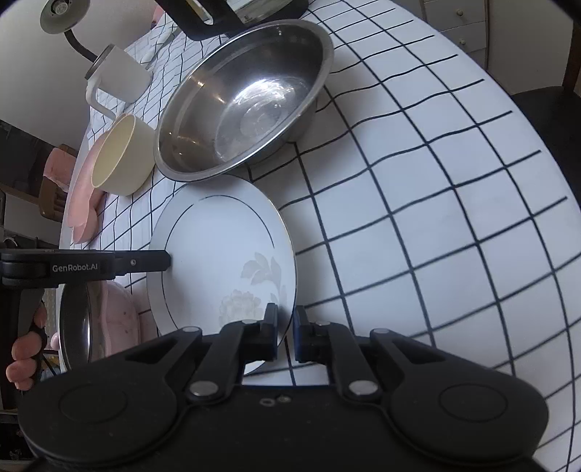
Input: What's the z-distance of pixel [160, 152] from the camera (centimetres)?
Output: 23.9 cm
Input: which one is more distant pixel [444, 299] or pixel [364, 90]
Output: pixel [364, 90]
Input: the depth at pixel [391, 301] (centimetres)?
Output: 16.1 cm
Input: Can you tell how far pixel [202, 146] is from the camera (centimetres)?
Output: 26.7 cm
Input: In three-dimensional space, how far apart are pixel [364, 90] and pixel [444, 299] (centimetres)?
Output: 18.2 cm
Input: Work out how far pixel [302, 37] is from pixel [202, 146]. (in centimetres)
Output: 15.4 cm
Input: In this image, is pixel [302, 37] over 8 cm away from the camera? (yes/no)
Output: yes
